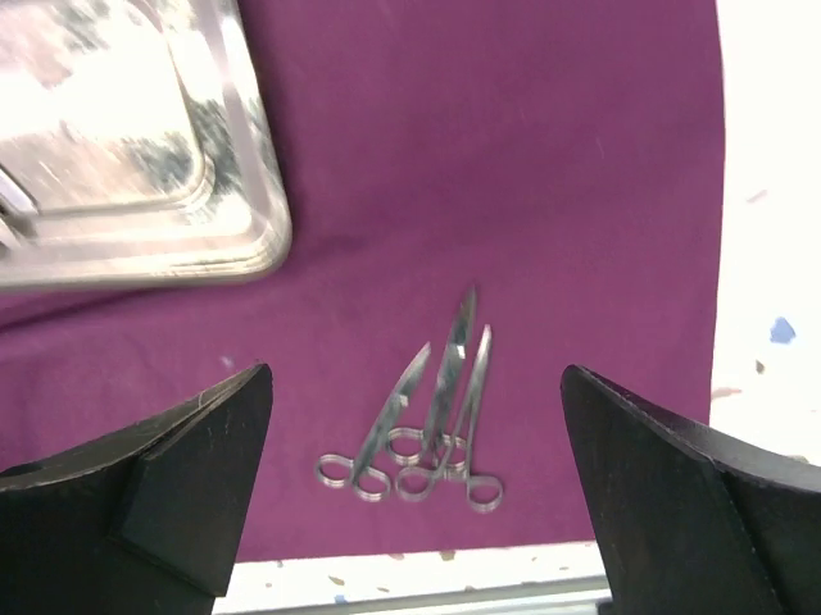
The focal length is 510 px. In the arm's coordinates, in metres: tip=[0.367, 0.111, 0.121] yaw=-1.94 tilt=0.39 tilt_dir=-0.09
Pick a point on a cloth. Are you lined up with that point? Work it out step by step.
Cloth: pixel (522, 147)
Where the gripper would land: (443, 244)
Gap right in the picture: about 0.034 m
Gap up in the picture: about 0.046 m
Picture right, in the arm's axes = (cos(yaw), sin(yaw)) = (cos(-1.94), sin(-1.94)) = (-0.361, -0.933)
Picture up, in the arm's axes = (-sin(yaw), cos(yaw)) = (0.933, -0.361)
Move = gap right * picture right + gap up * picture up = 0.034 * (-0.361, -0.933) + 0.046 * (0.933, -0.361) = (0.031, -0.048) m
Goal = tip + move = (0.367, 0.111) + (0.031, -0.048) = (0.398, 0.063) m
Distance to move = sqrt(0.031^2 + (-0.048)^2) = 0.057 m
Lined up (within 0.02 m)? 0.057 >= 0.02, so no
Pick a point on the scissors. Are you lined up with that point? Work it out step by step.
Scissors: pixel (357, 468)
Where the gripper would land: (443, 244)
Gap right in the picture: about -0.053 m
Gap up in the picture: about -0.161 m
Picture right, in the arm's axes = (cos(yaw), sin(yaw)) = (cos(-1.94), sin(-1.94)) = (-0.361, -0.933)
Picture up, in the arm's axes = (-sin(yaw), cos(yaw)) = (0.933, -0.361)
Move = gap right * picture right + gap up * picture up = -0.053 * (-0.361, -0.933) + (-0.161) * (0.933, -0.361) = (-0.131, 0.108) m
Goal = tip + move = (0.367, 0.111) + (-0.131, 0.108) = (0.236, 0.219) m
Distance to move = sqrt((-0.131)^2 + 0.108^2) = 0.170 m
Lined up (within 0.02 m)? 0.170 >= 0.02, so no
